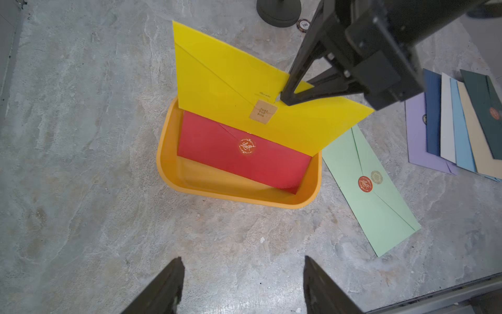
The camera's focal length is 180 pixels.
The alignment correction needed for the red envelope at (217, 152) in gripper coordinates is 45mm to the left and 28mm down.
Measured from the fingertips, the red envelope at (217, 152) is 209mm away.
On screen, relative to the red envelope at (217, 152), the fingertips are lower.
